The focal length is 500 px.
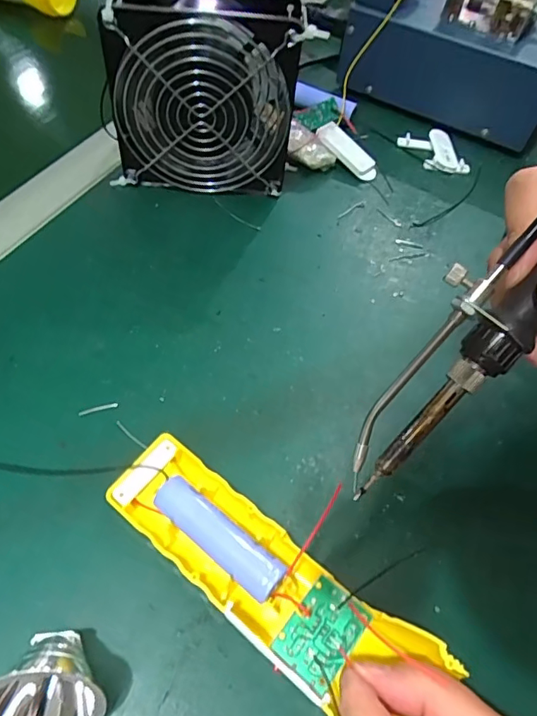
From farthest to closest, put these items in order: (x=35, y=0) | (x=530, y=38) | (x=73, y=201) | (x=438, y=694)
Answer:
(x=35, y=0) → (x=530, y=38) → (x=73, y=201) → (x=438, y=694)

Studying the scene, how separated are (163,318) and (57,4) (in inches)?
16.83

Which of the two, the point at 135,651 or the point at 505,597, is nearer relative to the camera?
the point at 135,651

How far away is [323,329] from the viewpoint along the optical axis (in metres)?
0.321

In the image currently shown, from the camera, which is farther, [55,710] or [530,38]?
[530,38]

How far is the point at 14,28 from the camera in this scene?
0.566 m

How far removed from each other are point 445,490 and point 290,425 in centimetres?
8.8

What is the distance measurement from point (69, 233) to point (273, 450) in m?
0.210

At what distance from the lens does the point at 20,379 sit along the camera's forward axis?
0.280 m

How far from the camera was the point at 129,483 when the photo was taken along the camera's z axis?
0.243 m

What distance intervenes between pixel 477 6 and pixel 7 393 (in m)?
0.462

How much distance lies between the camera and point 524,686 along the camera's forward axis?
22.3cm

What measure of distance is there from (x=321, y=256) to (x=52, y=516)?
0.236 metres

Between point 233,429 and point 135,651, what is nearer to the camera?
point 135,651

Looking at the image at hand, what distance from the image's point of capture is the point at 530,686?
22.4 cm

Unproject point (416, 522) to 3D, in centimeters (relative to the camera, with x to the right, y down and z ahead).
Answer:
(7.5, 8.4, 25.9)

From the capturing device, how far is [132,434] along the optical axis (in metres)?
0.269

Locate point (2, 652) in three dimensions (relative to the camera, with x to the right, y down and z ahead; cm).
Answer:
(-11.5, 12.7, 20.9)

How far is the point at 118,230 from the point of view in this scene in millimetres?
352

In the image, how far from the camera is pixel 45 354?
0.291m

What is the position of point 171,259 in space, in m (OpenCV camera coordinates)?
(-0.067, -0.067, 0.340)

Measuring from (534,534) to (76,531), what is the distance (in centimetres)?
23.0

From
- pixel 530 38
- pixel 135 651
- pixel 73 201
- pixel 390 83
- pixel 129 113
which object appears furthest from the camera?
pixel 390 83
